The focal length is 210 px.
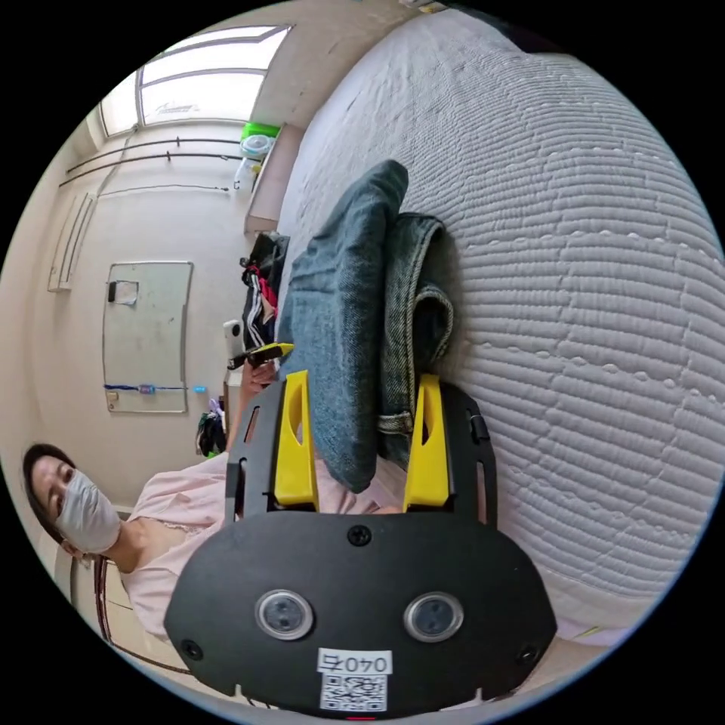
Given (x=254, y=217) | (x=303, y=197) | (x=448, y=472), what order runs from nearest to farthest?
(x=448, y=472) → (x=303, y=197) → (x=254, y=217)

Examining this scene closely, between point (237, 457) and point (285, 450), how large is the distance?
0.02m

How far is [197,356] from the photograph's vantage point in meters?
1.54

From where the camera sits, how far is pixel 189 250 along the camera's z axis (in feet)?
4.33

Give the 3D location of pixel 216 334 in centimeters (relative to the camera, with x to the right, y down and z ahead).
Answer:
(-132.6, -33.5, 161.2)

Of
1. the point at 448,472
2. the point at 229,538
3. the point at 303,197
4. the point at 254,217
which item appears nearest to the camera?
the point at 229,538

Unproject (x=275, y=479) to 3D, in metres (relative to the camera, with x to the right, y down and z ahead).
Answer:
(-0.030, 0.037, 0.063)

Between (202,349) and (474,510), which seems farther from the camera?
(202,349)

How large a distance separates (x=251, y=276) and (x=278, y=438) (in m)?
1.03

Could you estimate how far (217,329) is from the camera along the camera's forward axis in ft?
5.29

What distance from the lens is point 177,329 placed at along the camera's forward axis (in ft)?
4.59

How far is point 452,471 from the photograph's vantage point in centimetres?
6.6

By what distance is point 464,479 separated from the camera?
0.208ft

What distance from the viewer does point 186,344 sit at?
147.0cm

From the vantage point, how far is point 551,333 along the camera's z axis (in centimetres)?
7.9

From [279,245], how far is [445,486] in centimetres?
102.2

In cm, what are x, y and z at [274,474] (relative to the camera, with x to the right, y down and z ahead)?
(-3.1, 3.5, 6.4)

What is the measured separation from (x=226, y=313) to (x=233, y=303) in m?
0.10

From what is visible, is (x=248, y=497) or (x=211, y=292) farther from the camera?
(x=211, y=292)

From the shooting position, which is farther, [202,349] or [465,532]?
[202,349]

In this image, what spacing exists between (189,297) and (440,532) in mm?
2192

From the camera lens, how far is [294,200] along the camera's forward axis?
0.83 m
